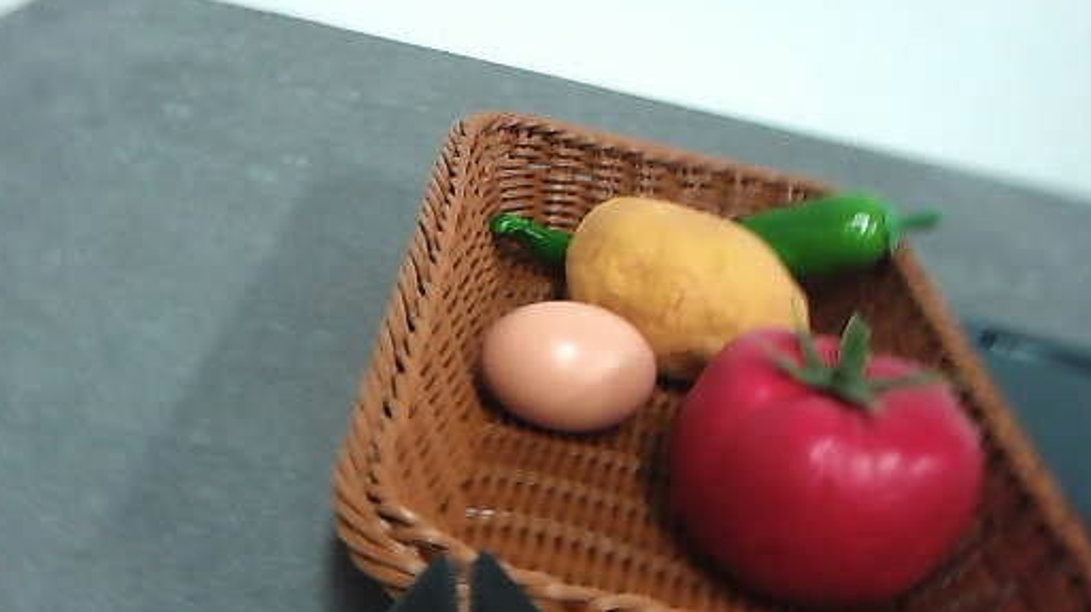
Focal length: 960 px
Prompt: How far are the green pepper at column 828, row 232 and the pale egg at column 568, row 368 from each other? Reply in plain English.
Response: approx 14.5 centimeters

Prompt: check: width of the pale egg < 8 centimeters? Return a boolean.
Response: True

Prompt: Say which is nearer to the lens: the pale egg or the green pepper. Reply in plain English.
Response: Going with the pale egg.

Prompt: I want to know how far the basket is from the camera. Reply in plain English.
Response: I'd estimate 29.2 centimeters.

